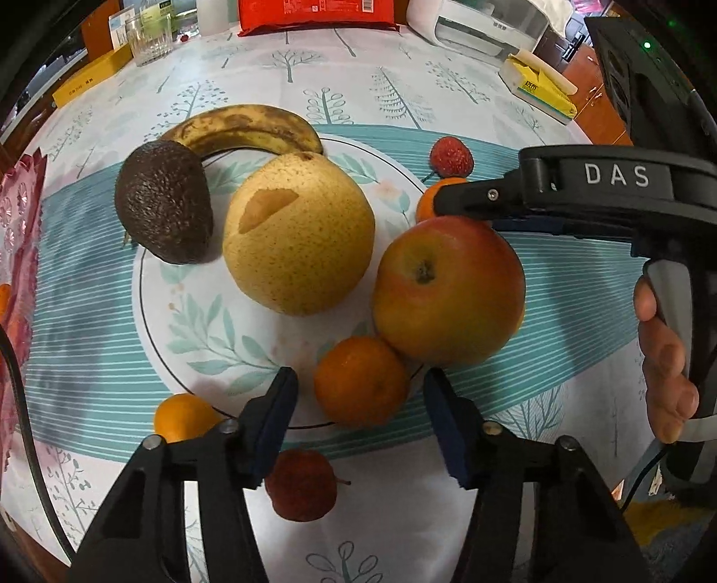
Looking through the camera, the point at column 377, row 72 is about 240 millimeters away.
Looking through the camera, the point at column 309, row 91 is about 206 millimeters away.
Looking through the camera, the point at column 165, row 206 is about 101 millimeters away.
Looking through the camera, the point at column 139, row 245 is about 133 millimeters away.
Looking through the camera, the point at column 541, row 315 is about 165 millimeters away.
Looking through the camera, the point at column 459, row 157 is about 161 millimeters away.
